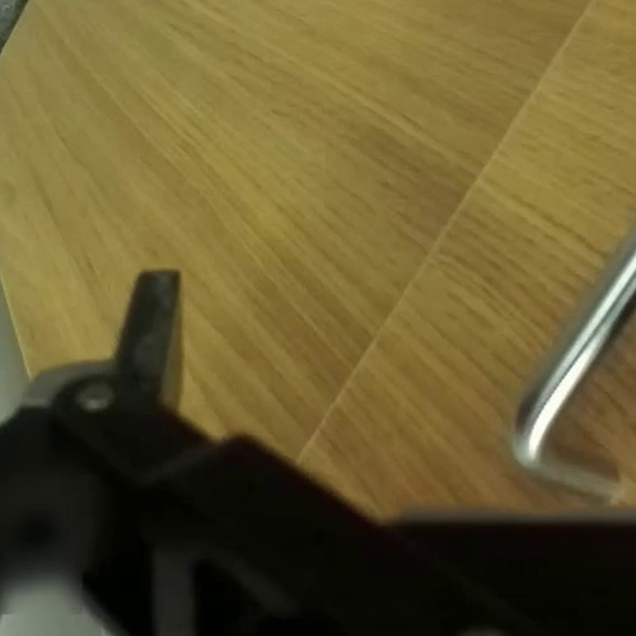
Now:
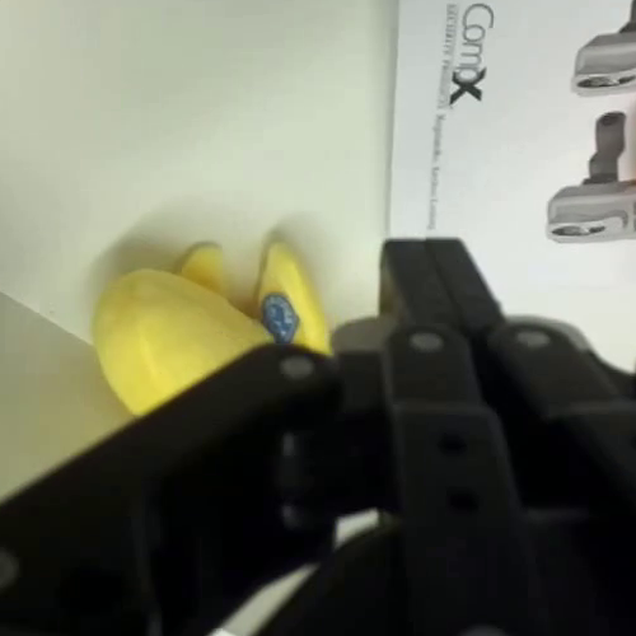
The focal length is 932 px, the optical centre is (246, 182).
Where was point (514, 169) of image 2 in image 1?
out of view
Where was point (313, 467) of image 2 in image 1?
on the gripper
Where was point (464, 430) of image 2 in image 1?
on the gripper
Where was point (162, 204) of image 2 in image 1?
out of view
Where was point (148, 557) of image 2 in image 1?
on the gripper
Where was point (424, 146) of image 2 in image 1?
out of view
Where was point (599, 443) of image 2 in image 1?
on the gripper
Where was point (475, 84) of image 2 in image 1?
out of view
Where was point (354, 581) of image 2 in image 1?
on the gripper
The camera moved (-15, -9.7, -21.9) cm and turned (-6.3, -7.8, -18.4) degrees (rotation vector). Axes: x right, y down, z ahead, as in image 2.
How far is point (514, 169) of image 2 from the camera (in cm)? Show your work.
In image 1: out of view, so can't triangulate
Depth by eye ≈ 32.3 cm
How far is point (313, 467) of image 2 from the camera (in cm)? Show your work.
In image 1: it moves with the camera, so can't triangulate
Depth by eye ≈ 12.2 cm
